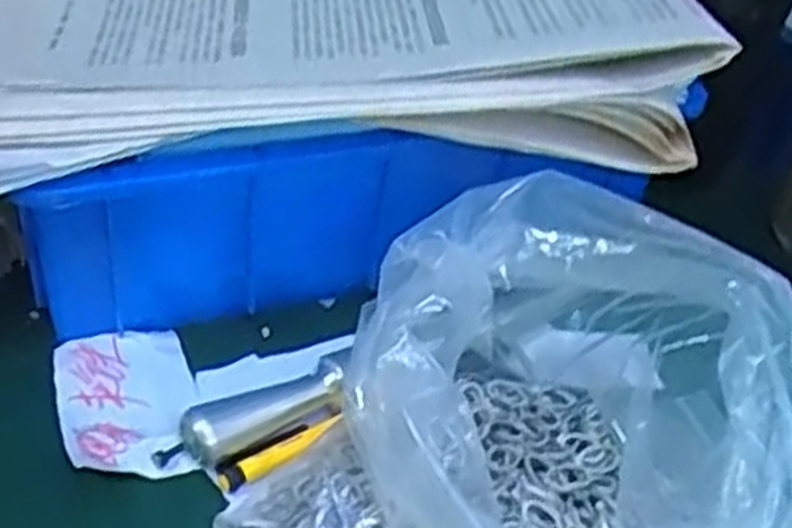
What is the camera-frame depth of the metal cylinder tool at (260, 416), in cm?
37.5
